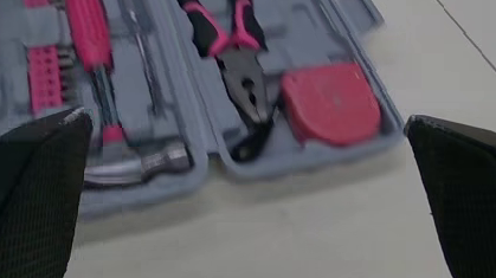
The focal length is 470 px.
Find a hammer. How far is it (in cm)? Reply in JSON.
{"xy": [123, 167], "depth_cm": 24.0}
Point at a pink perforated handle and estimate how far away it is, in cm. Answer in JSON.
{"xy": [87, 13], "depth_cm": 29.4}
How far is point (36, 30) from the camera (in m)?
0.28
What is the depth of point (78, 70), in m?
0.28
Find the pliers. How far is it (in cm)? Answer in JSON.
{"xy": [236, 49], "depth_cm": 30.6}
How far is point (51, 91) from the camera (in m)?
0.26
